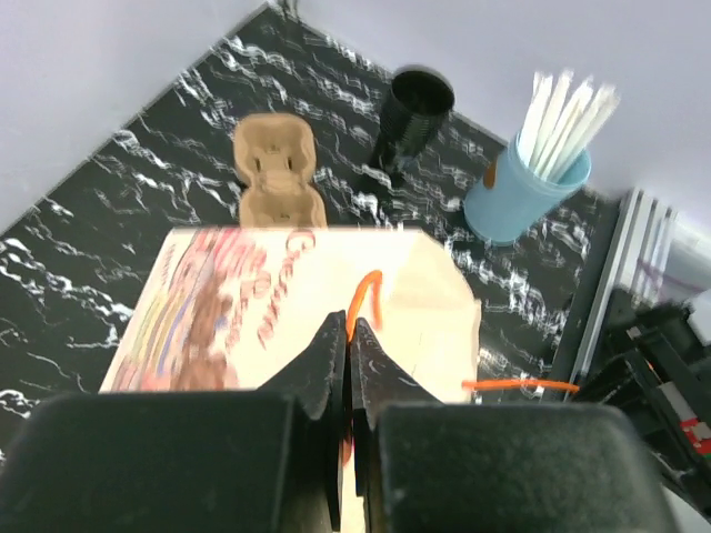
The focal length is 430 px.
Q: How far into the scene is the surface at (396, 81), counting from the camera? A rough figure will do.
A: Roughly 57 cm from the viewpoint.
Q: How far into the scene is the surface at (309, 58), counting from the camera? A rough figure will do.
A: Roughly 74 cm from the viewpoint.
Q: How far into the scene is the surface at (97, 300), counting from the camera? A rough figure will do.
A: Roughly 52 cm from the viewpoint.
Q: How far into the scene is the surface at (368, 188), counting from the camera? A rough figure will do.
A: Roughly 66 cm from the viewpoint.
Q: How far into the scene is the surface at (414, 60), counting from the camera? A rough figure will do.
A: Roughly 79 cm from the viewpoint.
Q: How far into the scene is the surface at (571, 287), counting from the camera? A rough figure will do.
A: Roughly 67 cm from the viewpoint.
